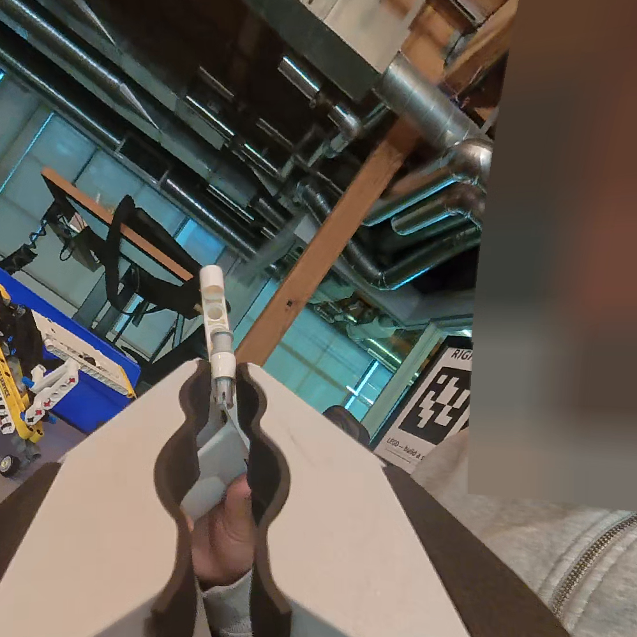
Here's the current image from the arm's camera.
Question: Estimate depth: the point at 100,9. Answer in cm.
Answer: 468.6

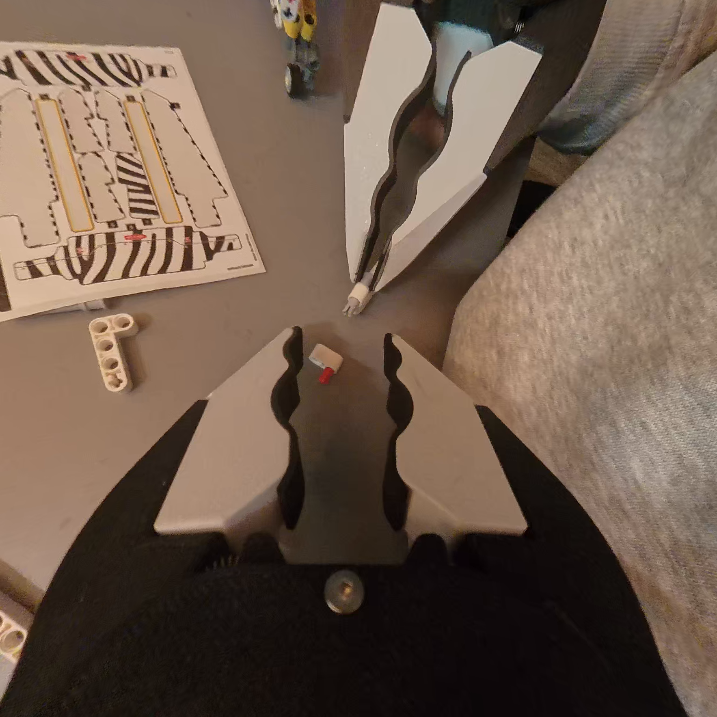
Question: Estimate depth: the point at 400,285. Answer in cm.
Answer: 19.2

